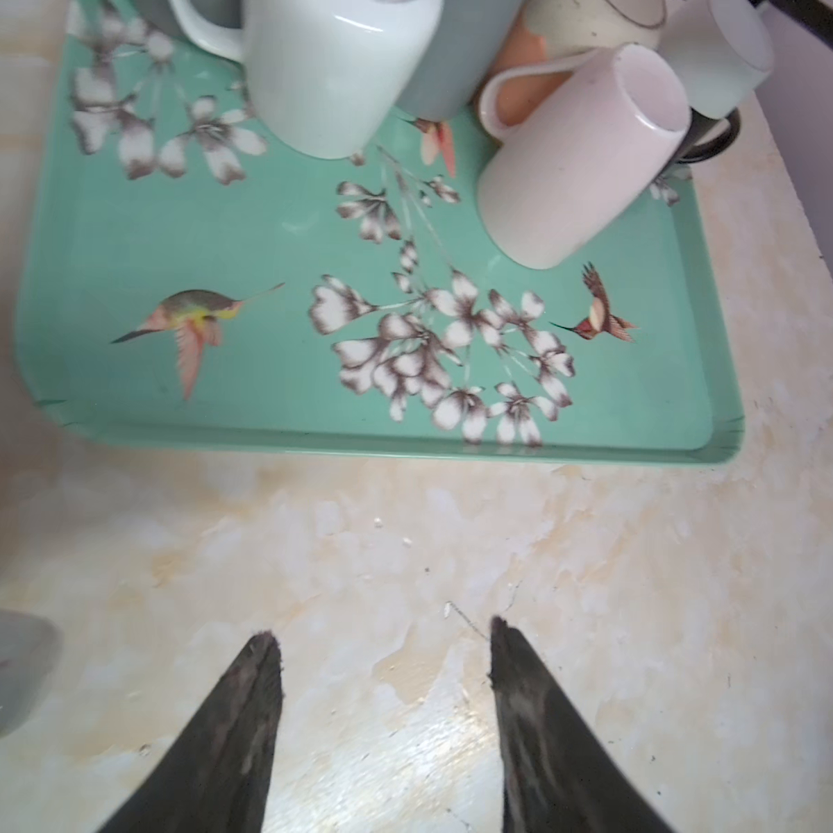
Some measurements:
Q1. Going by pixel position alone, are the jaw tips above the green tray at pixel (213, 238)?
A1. No.

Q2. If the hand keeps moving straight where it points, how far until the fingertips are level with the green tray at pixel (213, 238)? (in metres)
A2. Only counting the approach direction, the green tray at pixel (213, 238) is forward of the fingertip plane by 0.19 m.

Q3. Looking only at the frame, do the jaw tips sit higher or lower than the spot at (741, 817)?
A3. The jaw tips are higher in the frame.

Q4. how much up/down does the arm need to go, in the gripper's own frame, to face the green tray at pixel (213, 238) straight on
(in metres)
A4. According to the wrist camera, the green tray at pixel (213, 238) sits relative to the claw's center line at 0.05 m up.

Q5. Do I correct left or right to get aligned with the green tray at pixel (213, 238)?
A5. The lateral correction needed for the green tray at pixel (213, 238) is to the left.

